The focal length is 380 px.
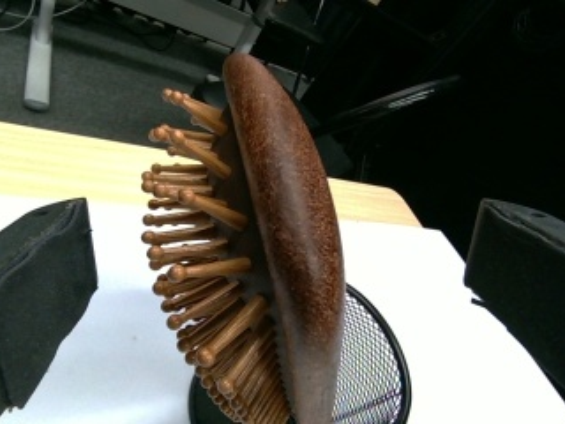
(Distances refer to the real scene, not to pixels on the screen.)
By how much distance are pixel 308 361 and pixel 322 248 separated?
0.02 meters

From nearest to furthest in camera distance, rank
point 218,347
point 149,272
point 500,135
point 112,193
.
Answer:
point 218,347 < point 149,272 < point 112,193 < point 500,135

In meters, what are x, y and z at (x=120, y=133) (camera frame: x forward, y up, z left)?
(1.267, 0.268, 0.550)

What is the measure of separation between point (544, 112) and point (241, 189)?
1.28 meters

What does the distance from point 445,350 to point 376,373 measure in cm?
22.9

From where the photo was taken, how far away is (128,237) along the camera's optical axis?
0.28 metres

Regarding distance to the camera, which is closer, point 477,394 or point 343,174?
point 477,394

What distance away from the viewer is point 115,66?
1.48 meters

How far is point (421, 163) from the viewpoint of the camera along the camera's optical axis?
4.453 feet

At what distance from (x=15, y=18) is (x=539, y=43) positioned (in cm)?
173.5

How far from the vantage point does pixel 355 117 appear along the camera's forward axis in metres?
0.69

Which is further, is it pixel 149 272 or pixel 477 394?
pixel 477 394

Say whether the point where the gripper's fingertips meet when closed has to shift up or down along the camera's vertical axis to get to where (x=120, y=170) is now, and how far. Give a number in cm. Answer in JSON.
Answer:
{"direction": "up", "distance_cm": 4.5}

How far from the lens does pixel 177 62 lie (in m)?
1.76

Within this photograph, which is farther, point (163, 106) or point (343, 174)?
point (163, 106)

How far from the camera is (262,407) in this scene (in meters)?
0.09

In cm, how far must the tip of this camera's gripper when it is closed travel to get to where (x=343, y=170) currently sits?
95.1

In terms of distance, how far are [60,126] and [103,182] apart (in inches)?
40.23

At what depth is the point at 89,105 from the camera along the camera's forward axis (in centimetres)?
126.6

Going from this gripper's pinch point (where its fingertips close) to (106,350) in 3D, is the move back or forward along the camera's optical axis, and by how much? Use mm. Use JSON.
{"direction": "forward", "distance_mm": 108}

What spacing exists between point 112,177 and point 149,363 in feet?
0.54

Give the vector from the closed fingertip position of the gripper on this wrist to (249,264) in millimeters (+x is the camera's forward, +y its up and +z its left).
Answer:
(-42, -2, 8)

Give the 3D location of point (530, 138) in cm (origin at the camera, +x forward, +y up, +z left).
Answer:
(111.6, 20.5, -69.2)

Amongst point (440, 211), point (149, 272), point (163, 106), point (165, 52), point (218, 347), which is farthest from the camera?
point (165, 52)

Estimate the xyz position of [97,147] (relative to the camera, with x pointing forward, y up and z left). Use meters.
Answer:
(0.343, 0.060, 0.171)

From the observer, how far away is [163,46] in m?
1.78

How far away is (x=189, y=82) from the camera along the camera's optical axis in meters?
1.70
